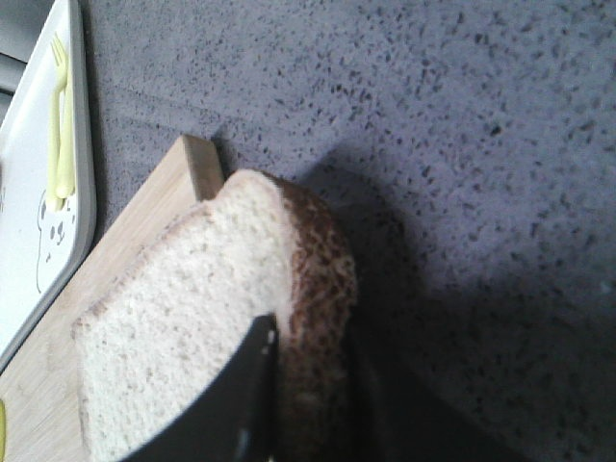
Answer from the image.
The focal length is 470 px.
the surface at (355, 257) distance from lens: 14.5 centimeters
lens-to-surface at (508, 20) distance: 12.1 centimeters
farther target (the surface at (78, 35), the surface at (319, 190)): the surface at (78, 35)
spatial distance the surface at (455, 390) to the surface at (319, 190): 7.6 centimeters
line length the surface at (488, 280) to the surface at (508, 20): 6.6 centimeters
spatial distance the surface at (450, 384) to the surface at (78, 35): 38.9 centimeters
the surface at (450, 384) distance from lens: 11.7 centimeters
